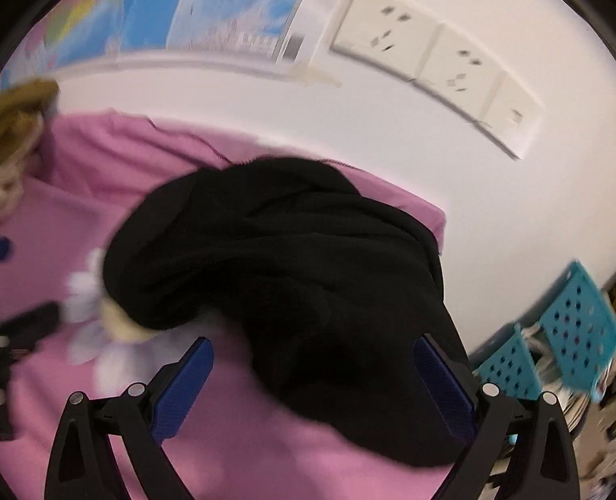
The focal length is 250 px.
> I need to know: is the spot at pixel (377, 351) nearer the camera than the spot at pixel (187, 114) is?
[1] No
[2] Yes
2
> Not the pixel distance, the real one: how far is the spot at pixel (377, 351) from the spot at pixel (484, 239)?
[1] 14.4 centimetres
[2] 106.5 centimetres
[3] 28.1 centimetres
[4] 54.7 centimetres
3
> please estimate depth for the spot at pixel (135, 164)
[1] 23.5 centimetres
[2] 16.2 centimetres
1
> In this image, which is closer: the spot at pixel (390, 403) or the spot at pixel (503, 228)?
[1] the spot at pixel (390, 403)
[2] the spot at pixel (503, 228)
1
> the camera and the spot at pixel (484, 239) more than 62 centimetres apart?
[1] Yes
[2] No
2
> Tell me how far into the scene the spot at pixel (295, 140) sits, measured from the camera.
[1] 11.7 centimetres
[2] 108.5 centimetres
[3] 51.7 centimetres
[4] 24.6 centimetres
4
> how far apart the spot at pixel (390, 403) and the spot at pixel (295, 140)
[1] 90.7 centimetres
[2] 25.3 centimetres
[3] 13.3 centimetres
[4] 47.9 centimetres
2
